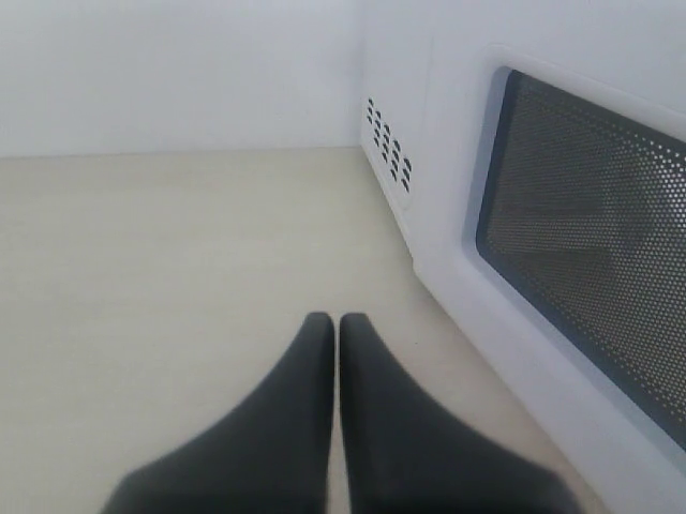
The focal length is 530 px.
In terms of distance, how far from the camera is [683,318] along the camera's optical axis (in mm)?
221

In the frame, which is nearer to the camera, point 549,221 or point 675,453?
point 675,453

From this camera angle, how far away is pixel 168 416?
0.334 meters

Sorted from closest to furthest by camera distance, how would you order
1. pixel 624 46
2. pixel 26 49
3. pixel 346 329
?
pixel 346 329
pixel 624 46
pixel 26 49

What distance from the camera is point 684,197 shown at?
210 millimetres

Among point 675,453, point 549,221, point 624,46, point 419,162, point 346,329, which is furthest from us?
point 419,162

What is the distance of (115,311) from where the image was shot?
1.370ft

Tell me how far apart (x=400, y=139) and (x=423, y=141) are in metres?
0.073

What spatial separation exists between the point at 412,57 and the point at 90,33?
35.7 centimetres

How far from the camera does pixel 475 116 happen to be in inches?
13.33

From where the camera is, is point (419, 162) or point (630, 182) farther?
point (419, 162)

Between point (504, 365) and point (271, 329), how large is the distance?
17.1 centimetres

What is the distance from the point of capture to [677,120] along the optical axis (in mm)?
196

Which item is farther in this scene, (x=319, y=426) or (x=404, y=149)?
(x=404, y=149)

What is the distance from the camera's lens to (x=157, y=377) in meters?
0.361

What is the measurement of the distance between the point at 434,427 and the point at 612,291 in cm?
22.1

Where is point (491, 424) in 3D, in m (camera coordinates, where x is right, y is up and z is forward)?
(0.095, -0.121, 0.336)

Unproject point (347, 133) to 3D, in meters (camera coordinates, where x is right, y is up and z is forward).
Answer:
(0.009, 0.132, 0.696)

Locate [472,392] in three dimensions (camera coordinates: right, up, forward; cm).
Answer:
(8.8, -10.7, 35.7)

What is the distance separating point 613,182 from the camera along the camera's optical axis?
242 millimetres

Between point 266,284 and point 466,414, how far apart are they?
0.196 m

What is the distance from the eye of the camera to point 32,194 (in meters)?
0.574

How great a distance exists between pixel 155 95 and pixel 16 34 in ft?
0.480
